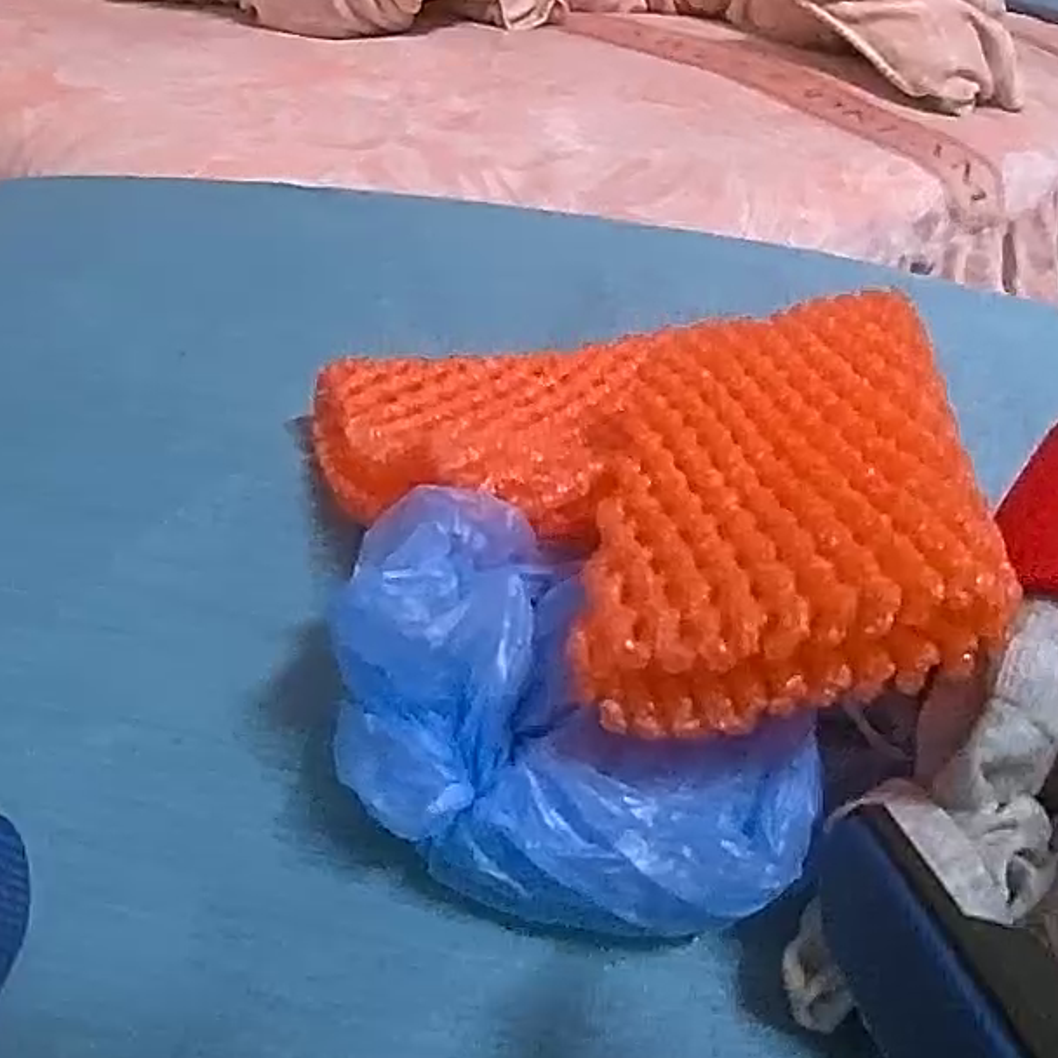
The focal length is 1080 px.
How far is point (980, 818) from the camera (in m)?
0.147
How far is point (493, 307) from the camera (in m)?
0.352
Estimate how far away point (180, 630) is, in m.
0.224
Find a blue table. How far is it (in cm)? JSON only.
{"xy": [0, 515], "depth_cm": 25.3}
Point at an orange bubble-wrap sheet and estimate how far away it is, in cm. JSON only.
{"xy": [733, 495], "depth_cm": 16.5}
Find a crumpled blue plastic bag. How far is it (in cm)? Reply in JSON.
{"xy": [557, 757], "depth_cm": 16.2}
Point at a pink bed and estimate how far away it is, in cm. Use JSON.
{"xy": [505, 133], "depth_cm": 67.7}
